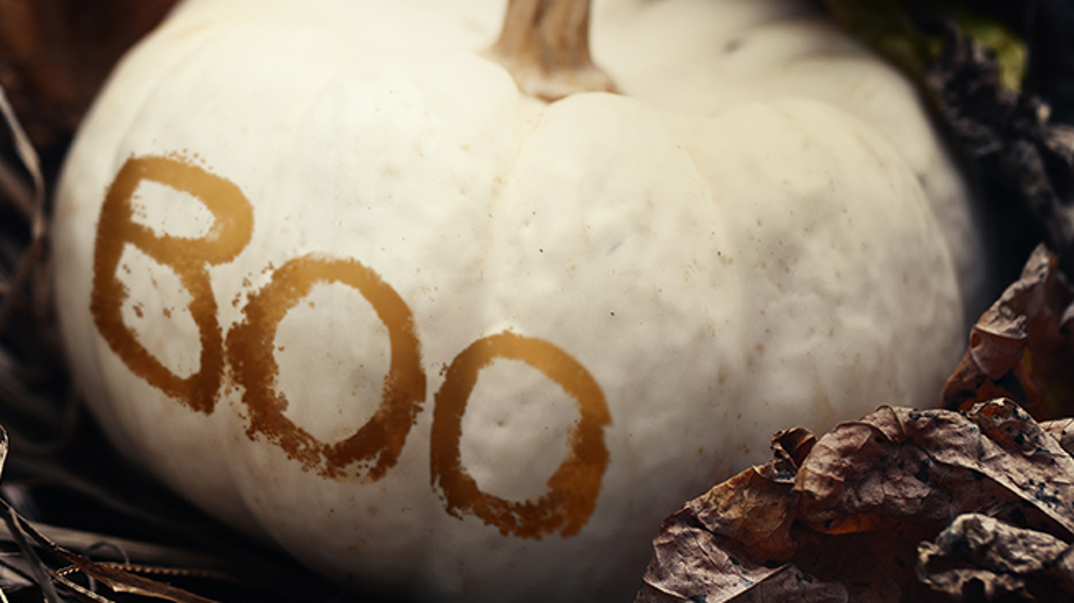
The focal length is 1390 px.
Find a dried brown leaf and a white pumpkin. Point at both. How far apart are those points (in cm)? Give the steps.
Dried brown leaf: pixel (837, 536), depth ≈ 16.9 cm
White pumpkin: pixel (494, 257), depth ≈ 16.8 cm
Offset across the image ≈ 5.4 cm
Depth offset = 16.9 − 16.8 = 0.1 cm
Straight-line distance = √(offset across the image² + depth offset²) = √(5.4² + 0.1²) = 5.4 cm
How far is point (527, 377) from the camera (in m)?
0.16
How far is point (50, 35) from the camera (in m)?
0.25
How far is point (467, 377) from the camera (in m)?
0.17
